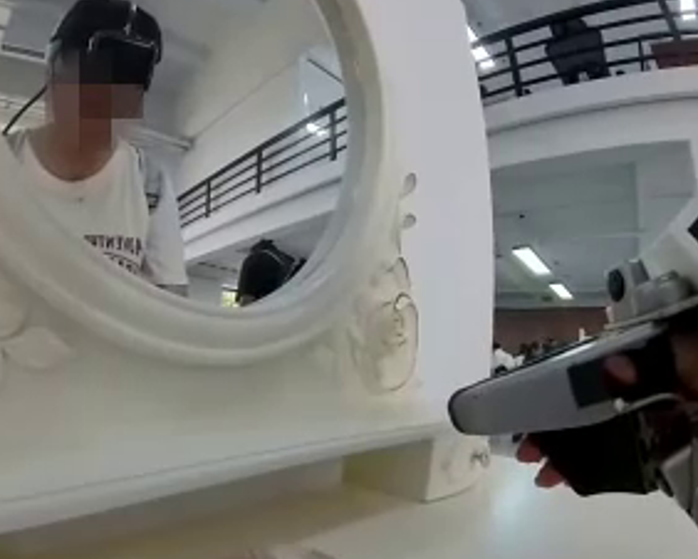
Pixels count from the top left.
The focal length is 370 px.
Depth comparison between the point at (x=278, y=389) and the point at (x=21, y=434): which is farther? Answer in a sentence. I think the point at (x=278, y=389).
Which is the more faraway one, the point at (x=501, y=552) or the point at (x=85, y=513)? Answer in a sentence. My answer is the point at (x=501, y=552).
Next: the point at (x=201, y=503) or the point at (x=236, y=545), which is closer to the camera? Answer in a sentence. It's the point at (x=236, y=545).
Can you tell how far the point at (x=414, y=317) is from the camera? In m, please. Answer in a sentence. It's 0.557m away.
